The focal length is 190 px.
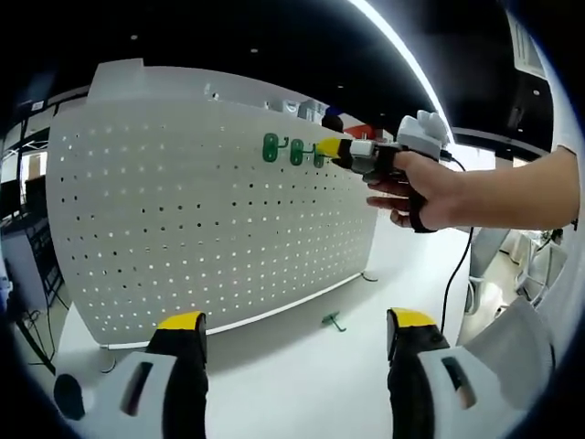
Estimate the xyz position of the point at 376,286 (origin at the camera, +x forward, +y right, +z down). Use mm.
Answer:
(499, 231, 181)

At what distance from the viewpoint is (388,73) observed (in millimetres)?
2171

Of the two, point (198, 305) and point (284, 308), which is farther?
point (284, 308)

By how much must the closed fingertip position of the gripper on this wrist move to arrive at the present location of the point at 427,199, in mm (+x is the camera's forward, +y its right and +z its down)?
(65, 159, -78)

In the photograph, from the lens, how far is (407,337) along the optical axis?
71 mm

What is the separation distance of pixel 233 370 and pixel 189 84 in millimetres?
2950

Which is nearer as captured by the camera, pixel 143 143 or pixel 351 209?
pixel 143 143

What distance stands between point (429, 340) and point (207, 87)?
95.14 inches

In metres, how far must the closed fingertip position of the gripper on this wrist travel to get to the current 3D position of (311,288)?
0.323

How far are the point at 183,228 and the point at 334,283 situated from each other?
0.391 meters

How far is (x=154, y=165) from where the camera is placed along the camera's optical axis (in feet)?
0.594

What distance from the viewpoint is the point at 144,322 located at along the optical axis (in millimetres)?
206

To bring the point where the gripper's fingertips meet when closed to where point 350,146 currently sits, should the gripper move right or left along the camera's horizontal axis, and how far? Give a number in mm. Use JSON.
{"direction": "right", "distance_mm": 76}

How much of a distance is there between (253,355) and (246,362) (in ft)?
0.067

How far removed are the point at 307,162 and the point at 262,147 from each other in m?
0.090

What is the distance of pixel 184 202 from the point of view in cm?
21.9

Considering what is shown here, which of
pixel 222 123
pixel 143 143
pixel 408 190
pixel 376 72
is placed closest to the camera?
pixel 143 143

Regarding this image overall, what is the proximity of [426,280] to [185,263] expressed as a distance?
0.679 meters

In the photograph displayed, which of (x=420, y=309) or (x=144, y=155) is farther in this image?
(x=420, y=309)

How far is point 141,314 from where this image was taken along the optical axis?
0.201 meters

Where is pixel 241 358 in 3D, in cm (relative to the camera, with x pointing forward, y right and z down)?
(25.2, -8.7, 21.9)

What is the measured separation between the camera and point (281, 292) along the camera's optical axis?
373 mm

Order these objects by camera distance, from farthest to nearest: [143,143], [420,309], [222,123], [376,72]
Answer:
[376,72], [420,309], [222,123], [143,143]

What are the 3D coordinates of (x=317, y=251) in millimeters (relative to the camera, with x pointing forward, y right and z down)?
(404, 47, 58)

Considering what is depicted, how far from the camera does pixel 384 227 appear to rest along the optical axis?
1.182 metres

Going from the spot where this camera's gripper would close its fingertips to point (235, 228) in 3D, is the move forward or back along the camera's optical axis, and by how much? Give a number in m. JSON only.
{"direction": "forward", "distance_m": 0.151}

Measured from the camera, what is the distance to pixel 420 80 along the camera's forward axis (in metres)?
1.695
